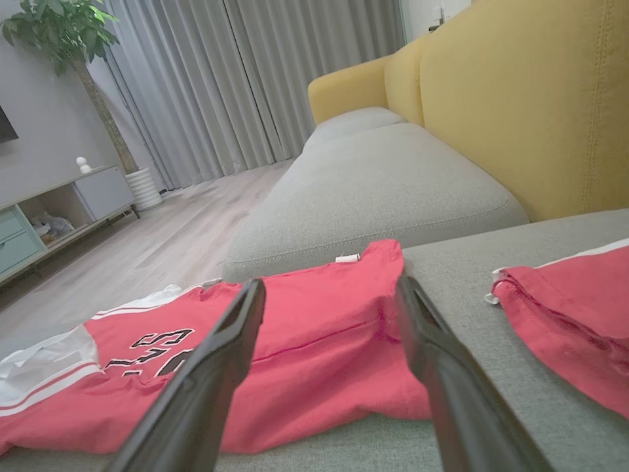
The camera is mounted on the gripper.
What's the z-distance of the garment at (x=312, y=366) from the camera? The garment at (x=312, y=366) sits about 21 cm away.
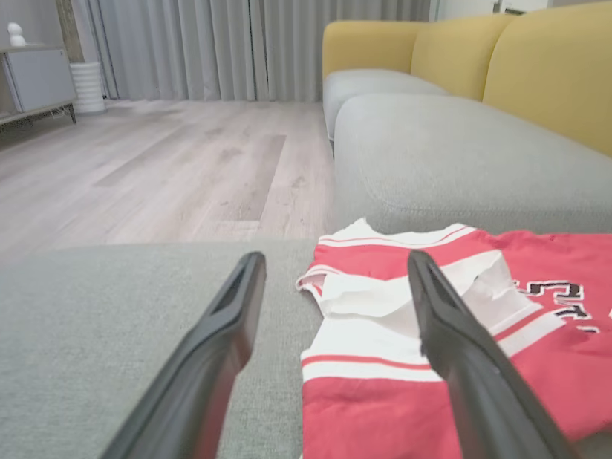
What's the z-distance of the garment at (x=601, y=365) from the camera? The garment at (x=601, y=365) sits about 17 cm away.
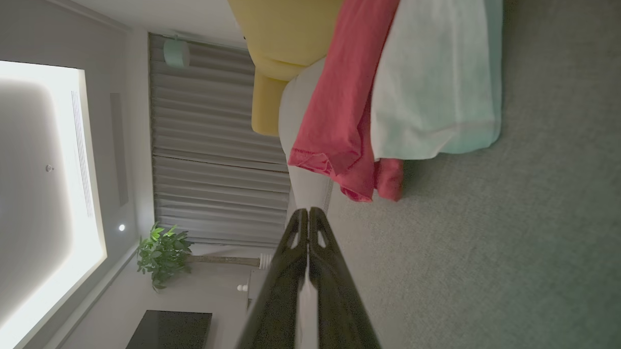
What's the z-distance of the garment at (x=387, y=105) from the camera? The garment at (x=387, y=105) sits about 16 cm away.
